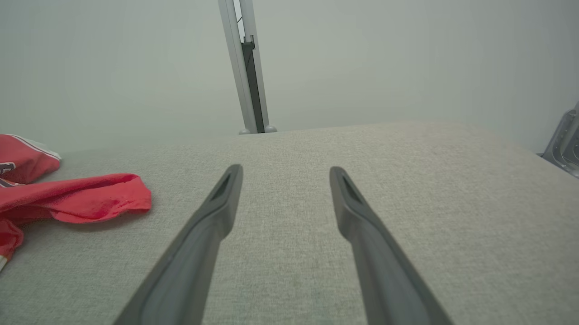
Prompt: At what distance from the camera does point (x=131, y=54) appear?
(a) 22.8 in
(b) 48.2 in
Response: (a)

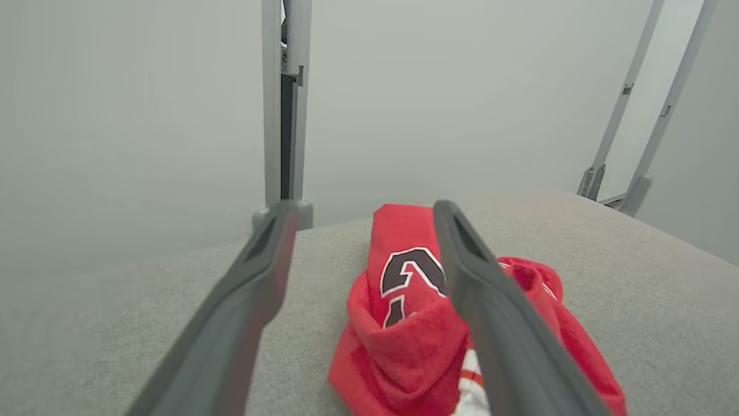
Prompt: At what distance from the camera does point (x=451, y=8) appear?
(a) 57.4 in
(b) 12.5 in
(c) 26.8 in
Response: (c)

